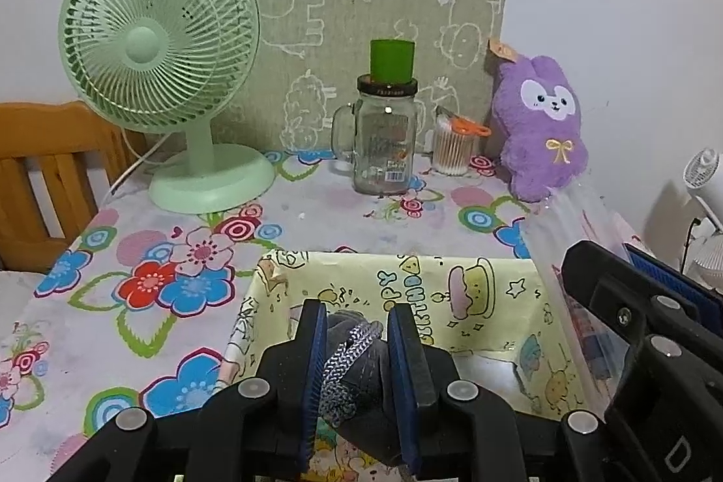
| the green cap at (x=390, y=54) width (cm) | 4.8 |
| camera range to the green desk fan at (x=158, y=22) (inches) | 11.8 |
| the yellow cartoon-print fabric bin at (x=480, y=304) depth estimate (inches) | 9.6 |
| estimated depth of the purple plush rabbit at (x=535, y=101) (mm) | 488 |
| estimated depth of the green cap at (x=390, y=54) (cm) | 42.3 |
